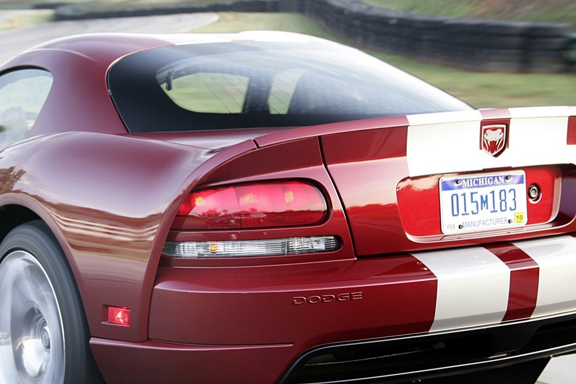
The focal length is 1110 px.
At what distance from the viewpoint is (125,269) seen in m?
2.96

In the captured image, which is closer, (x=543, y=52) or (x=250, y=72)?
(x=250, y=72)

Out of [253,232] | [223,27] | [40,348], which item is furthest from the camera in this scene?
[223,27]

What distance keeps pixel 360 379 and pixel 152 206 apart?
72 centimetres

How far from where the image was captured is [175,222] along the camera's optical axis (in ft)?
9.41

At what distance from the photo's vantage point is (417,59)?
17554 millimetres

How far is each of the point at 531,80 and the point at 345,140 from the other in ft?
39.0

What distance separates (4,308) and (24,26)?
48.6 meters

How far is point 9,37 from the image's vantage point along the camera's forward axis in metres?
37.1

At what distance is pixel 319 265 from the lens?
9.41 feet

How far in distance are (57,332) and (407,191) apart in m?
1.11

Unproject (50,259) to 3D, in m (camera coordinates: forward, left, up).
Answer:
(3.22, 0.70, -0.20)

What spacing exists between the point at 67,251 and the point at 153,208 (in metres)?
0.39

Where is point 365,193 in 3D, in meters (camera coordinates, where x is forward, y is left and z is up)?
(2.92, -0.20, -0.01)

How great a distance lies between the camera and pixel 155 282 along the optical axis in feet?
9.54

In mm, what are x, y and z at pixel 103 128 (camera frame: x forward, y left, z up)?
(3305, 551, 190)

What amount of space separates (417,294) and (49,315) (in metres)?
1.13

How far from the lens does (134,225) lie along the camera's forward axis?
9.68 ft

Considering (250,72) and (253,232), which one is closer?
(253,232)

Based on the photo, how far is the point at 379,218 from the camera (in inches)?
115

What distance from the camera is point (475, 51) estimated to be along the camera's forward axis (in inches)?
617

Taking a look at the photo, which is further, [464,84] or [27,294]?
[464,84]

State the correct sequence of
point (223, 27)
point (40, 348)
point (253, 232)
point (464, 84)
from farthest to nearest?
1. point (223, 27)
2. point (464, 84)
3. point (40, 348)
4. point (253, 232)
